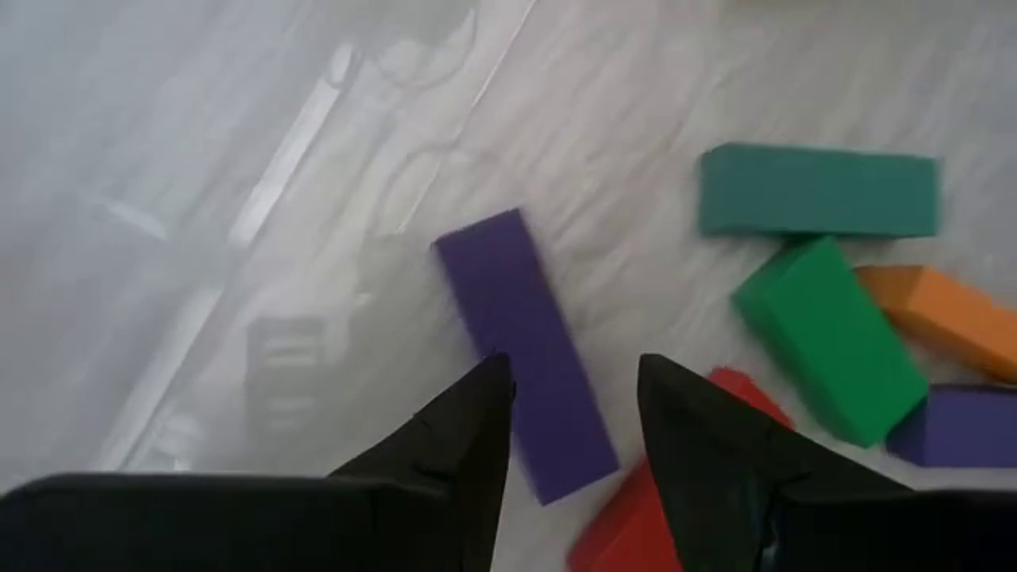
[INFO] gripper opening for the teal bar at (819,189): 2.5cm
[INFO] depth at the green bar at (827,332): 15.0cm
